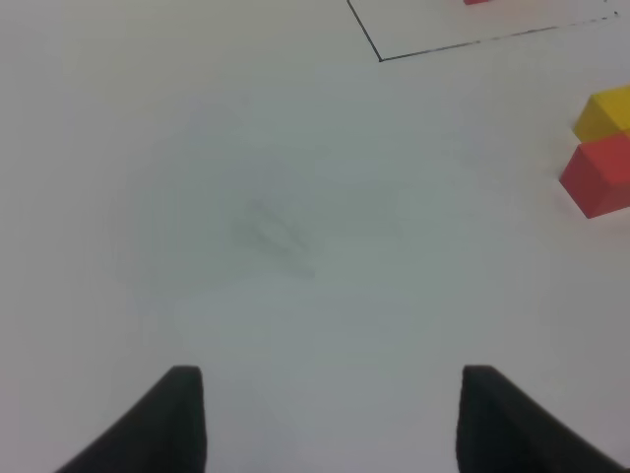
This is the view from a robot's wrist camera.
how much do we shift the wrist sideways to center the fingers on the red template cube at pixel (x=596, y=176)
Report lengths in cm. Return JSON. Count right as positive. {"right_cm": 19.0}
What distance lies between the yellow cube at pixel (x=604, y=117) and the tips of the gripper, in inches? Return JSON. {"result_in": 16.1}
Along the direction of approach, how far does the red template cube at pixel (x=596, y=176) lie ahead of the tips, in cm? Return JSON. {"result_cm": 29.9}
